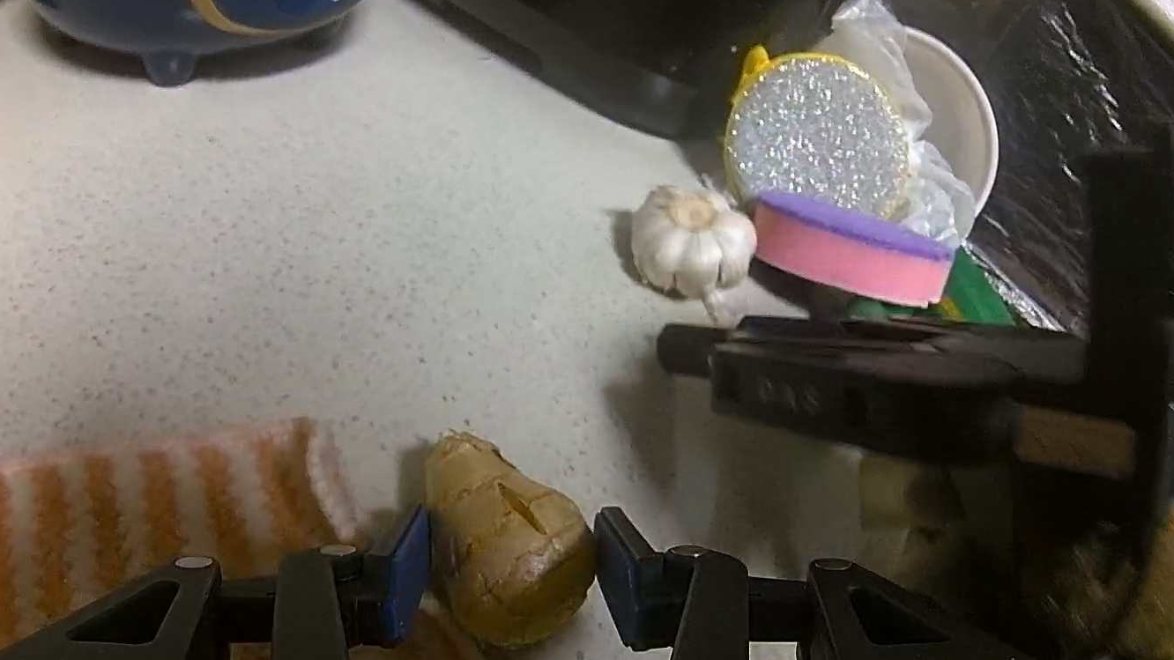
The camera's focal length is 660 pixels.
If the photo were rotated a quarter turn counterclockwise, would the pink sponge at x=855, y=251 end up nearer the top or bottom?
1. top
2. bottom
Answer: 1
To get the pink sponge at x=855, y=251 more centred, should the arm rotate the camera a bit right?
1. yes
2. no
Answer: 1
